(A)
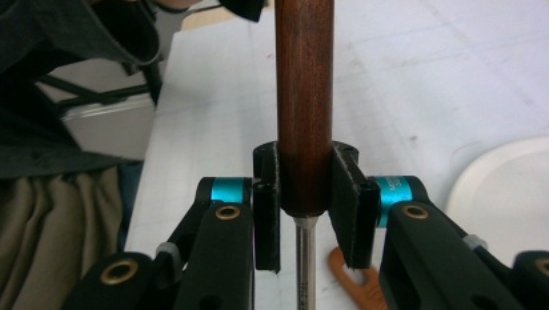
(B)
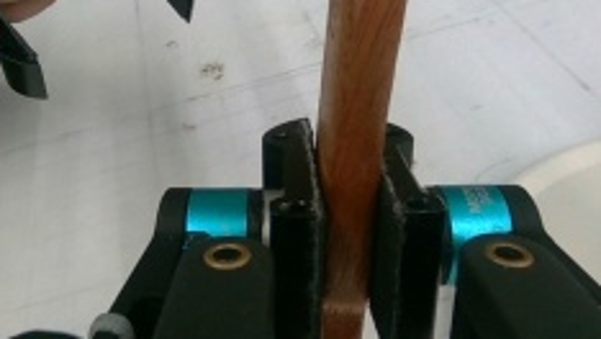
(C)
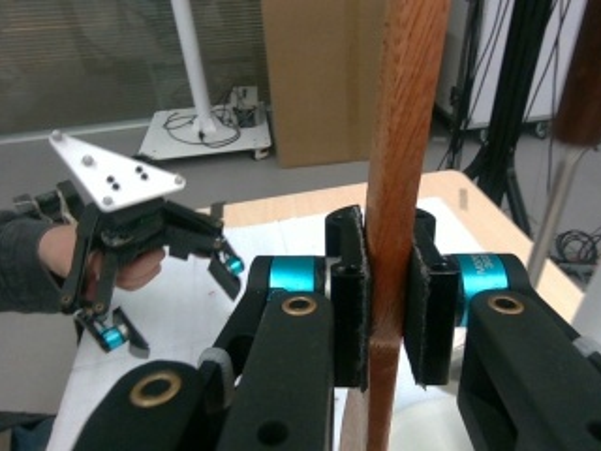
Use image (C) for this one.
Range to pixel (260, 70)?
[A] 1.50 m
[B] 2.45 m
[B]
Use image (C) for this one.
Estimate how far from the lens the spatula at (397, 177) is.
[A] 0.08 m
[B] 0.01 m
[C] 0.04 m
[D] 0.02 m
[A]
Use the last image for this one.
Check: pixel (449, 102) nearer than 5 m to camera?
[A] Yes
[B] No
[A]
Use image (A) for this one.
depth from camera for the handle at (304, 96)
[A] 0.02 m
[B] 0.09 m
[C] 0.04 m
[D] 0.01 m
[B]
